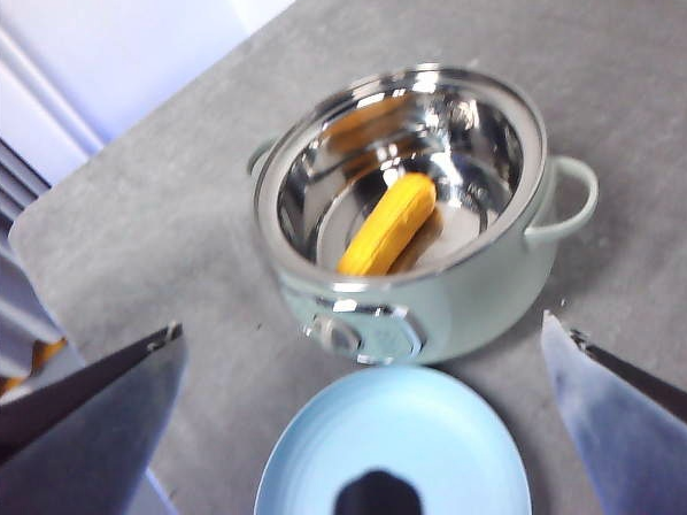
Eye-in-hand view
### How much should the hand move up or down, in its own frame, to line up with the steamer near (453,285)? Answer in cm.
down 8.3 centimeters

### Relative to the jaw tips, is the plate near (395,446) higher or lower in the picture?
lower

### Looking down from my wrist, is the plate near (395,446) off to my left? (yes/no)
no

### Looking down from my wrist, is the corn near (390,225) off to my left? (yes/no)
no

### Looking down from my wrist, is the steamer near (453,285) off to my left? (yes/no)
no

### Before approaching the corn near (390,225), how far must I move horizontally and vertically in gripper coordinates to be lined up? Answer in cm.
right 1.8 centimeters and down 7.8 centimeters

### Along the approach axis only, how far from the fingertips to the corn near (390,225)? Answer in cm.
30.0 centimeters

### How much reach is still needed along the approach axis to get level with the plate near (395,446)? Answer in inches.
7.9 inches

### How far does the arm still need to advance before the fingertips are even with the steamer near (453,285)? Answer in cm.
19.7 centimeters

